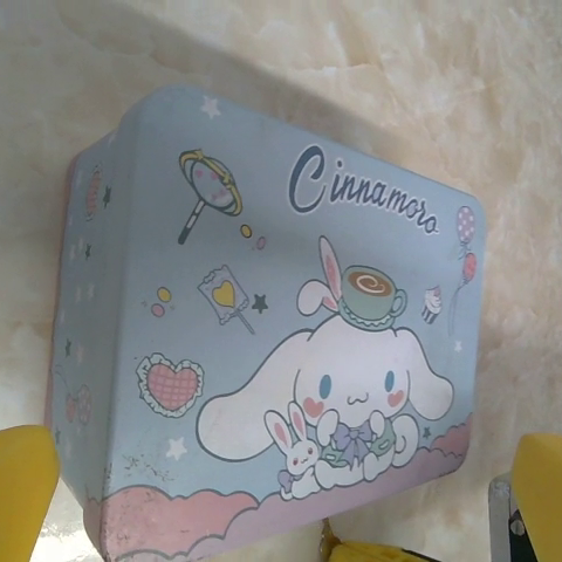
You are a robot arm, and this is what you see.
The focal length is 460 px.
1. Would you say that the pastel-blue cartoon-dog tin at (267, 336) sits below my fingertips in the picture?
no
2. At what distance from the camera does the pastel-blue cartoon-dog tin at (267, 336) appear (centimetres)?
14.0 centimetres
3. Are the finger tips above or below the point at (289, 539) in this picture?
above
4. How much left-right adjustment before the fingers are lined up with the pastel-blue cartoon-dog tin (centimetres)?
left by 0.5 centimetres
